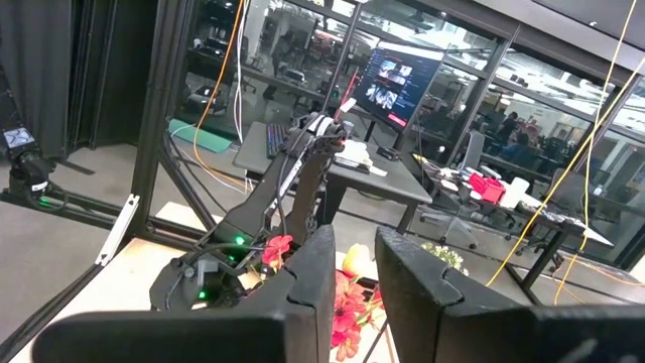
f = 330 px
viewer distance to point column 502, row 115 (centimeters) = 361.7
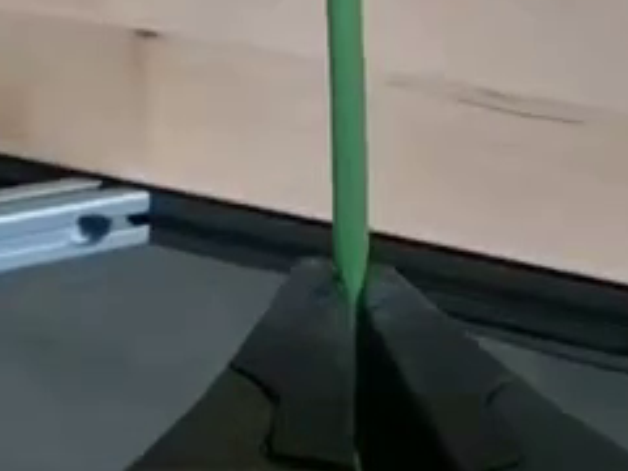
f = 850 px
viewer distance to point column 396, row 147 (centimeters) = 24.7
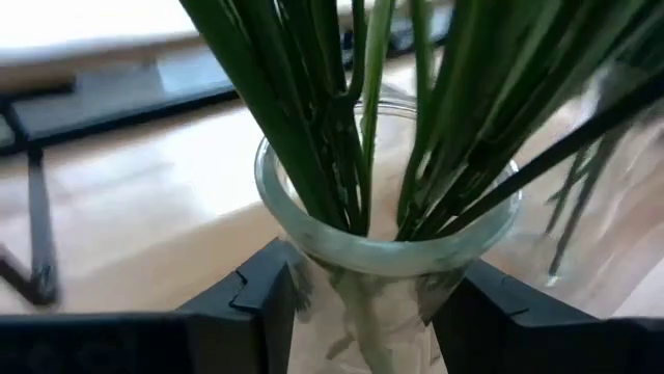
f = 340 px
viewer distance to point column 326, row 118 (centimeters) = 6.6
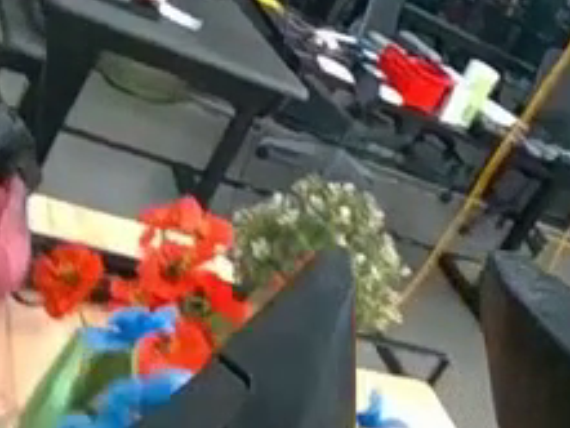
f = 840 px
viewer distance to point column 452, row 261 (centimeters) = 383.4
